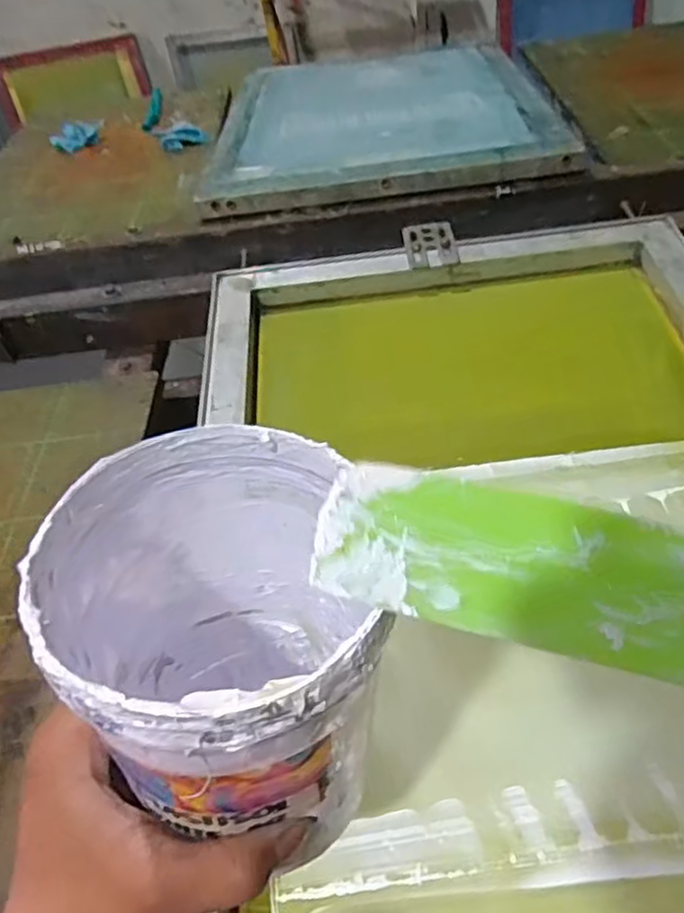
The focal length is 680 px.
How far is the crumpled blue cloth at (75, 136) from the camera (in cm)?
113.1
